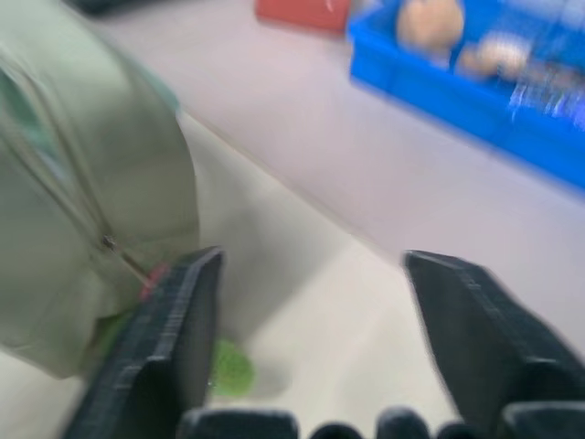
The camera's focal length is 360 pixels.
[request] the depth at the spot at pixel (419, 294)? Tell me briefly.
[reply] The spot at pixel (419, 294) sits about 9.8 centimetres away.
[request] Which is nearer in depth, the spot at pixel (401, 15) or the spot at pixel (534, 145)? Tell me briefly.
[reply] the spot at pixel (534, 145)
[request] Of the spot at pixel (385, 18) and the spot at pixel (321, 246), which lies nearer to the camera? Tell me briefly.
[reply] Looks like the spot at pixel (321, 246).
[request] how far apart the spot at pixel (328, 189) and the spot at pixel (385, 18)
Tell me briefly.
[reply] My estimate is 24.3 centimetres.
